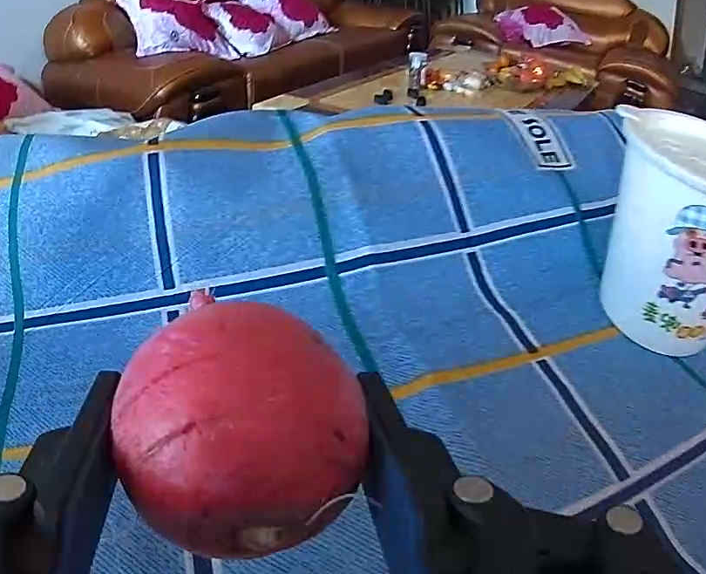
**camera to the round red pomegranate at column 238, row 431 distance pls
Tell me briefly.**
Somewhere near 8.0 cm.

**Nearer to camera: point column 268, row 293, or point column 12, row 401? Answer in a sentence.**
The nearer one is point column 12, row 401.

**What is the distance between the camera and the white mug at column 691, row 230? Tell me briefly.**
Looks like 19.7 cm.

**How much farther into the scene does point column 602, row 130 lie than point column 545, row 474? Answer in a sentence.**
Point column 602, row 130 sits 15.0 cm further back.

**Camera-to-point column 291, row 59 range? Tell me briefly.**
Approximately 225.1 cm.

**Which is the closer of the two, point column 593, row 451 or point column 57, row 0? Answer in a sentence.**
Point column 593, row 451 is closer.

